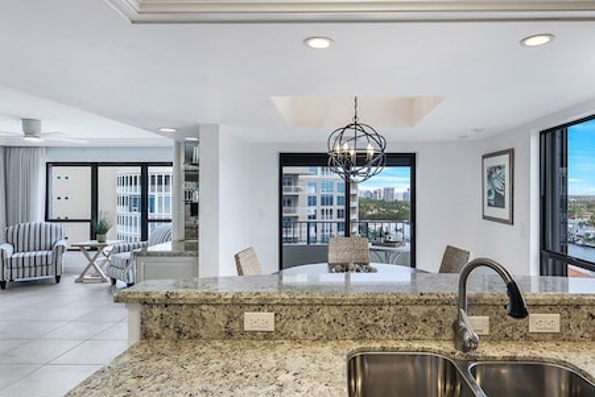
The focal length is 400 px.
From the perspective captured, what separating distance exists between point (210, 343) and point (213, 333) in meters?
0.04

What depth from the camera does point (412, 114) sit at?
428 centimetres

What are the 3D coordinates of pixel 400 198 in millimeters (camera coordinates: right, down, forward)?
(1575, -2, 5859)

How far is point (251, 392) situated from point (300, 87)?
6.50 ft

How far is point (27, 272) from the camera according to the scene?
21.2 feet

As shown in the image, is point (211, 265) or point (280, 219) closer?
point (211, 265)

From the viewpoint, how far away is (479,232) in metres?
5.14

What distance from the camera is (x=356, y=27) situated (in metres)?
1.63

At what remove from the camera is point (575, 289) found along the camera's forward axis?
1.41 metres

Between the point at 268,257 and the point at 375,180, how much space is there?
6.50ft

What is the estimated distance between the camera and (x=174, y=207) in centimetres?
513

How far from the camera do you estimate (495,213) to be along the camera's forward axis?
463 centimetres

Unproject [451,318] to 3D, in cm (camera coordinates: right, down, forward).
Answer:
(56, 43, 137)

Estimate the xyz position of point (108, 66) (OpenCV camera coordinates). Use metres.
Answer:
(-1.02, -0.72, 2.27)

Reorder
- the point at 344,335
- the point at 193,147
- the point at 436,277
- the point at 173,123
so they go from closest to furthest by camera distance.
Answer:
the point at 344,335
the point at 436,277
the point at 173,123
the point at 193,147

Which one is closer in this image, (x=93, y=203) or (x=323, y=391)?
(x=323, y=391)

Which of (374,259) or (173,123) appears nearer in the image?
(173,123)

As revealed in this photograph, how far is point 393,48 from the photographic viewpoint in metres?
1.85

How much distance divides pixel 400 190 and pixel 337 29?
14.6 feet

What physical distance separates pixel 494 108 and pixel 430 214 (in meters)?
2.72

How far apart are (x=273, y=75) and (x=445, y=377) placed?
183 centimetres

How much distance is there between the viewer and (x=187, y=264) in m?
4.31

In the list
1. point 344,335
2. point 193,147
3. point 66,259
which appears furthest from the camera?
point 66,259
